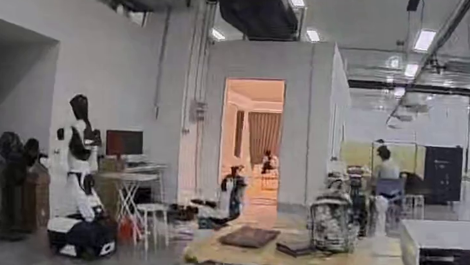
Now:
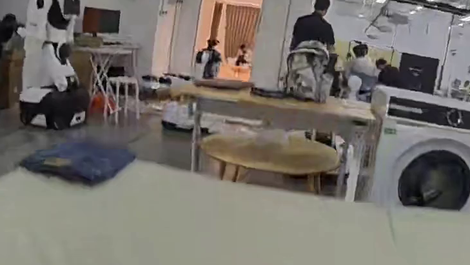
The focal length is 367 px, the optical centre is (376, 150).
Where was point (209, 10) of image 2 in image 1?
[232, 120]
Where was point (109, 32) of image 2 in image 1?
[133, 153]
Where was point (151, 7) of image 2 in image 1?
[173, 126]
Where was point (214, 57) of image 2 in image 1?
[239, 183]
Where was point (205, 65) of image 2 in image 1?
[230, 193]
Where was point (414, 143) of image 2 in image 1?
out of view
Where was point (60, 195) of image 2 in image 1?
out of view
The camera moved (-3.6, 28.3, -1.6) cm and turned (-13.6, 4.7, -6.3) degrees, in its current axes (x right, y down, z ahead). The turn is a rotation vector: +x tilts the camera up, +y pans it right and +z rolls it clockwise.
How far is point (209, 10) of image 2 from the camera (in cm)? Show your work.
In image 1: (232, 120)
Lens distortion: too large to triangulate
Depth by eye ≈ 608.5 cm
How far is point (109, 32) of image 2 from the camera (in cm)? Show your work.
In image 1: (133, 153)
Lens distortion: too large to triangulate
Depth by eye ≈ 429.4 cm
